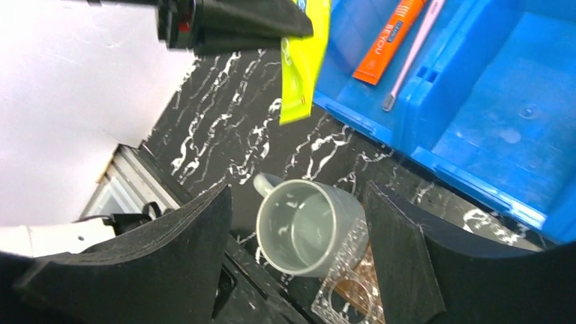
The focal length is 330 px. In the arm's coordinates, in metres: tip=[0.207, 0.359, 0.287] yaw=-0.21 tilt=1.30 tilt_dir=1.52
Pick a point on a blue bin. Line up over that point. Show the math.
Blue bin: pixel (504, 117)
Going straight down, the gripper lands at: (408, 240)
Error right in the image ≈ 0.121 m
Error up in the image ≈ 0.123 m
Image right, in the arm's axes = (cos(yaw), sin(yaw)) = (cos(-0.21), sin(-0.21)) = (0.978, -0.208)
Image up, in the arm's axes = (-sin(yaw), cos(yaw)) = (0.208, 0.978)
Move = error right × image right + error up × image up = 0.121 × (0.978, -0.208) + 0.123 × (0.208, 0.978) = (0.144, 0.095) m
Goal = tip + move = (0.207, 0.359) + (0.144, 0.095) = (0.351, 0.454) m
Distance to move = √(0.144² + 0.095²) = 0.173 m
Lined up before moving (within 0.02 m)? 0.173 ≥ 0.02, so no
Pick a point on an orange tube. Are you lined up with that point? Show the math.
Orange tube: pixel (373, 64)
Going straight down, the gripper lands at: (408, 240)
Error right in the image ≈ -0.011 m
Error up in the image ≈ 0.226 m
Image right, in the arm's axes = (cos(yaw), sin(yaw)) = (cos(-0.21), sin(-0.21)) = (0.978, -0.208)
Image up, in the arm's axes = (-sin(yaw), cos(yaw)) = (0.208, 0.978)
Move = error right × image right + error up × image up = -0.011 × (0.978, -0.208) + 0.226 × (0.208, 0.978) = (0.036, 0.223) m
Goal = tip + move = (0.207, 0.359) + (0.036, 0.223) = (0.243, 0.582) m
Distance to move = √(0.036² + 0.223²) = 0.226 m
Lined up (within 0.02 m)? 0.226 ≥ 0.02, so no
